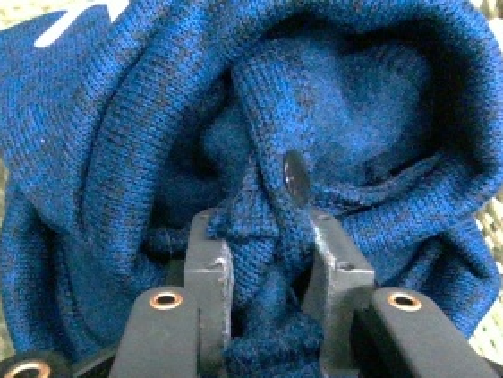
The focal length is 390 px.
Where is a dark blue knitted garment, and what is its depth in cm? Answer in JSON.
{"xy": [154, 111], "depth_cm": 8.5}
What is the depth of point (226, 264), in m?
0.081
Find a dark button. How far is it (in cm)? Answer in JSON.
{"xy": [294, 165], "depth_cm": 8.8}
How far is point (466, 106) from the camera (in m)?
0.090
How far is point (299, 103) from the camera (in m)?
0.088
